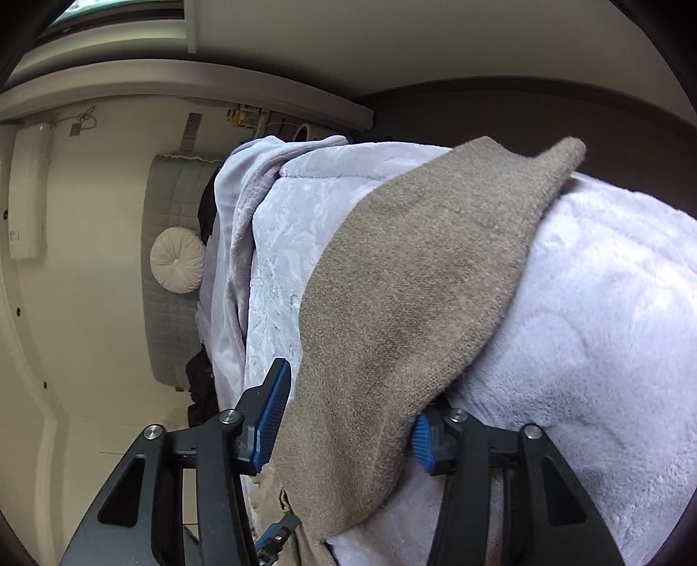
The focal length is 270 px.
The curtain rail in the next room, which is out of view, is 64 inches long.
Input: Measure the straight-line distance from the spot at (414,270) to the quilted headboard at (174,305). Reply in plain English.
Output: Just about 174.4 centimetres.
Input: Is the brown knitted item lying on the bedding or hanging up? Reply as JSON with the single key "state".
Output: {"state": "lying on the bedding"}
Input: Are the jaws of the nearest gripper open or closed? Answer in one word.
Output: Open
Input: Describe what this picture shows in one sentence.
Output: A black gripper with blue pads reaches toward a brown knitted item on a bed with fluffy pale lavender bedding, with a round white cushion in the background.
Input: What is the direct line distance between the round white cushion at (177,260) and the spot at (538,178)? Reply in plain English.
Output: It comes to 152.3 centimetres.
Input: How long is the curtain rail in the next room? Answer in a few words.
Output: 64 inches
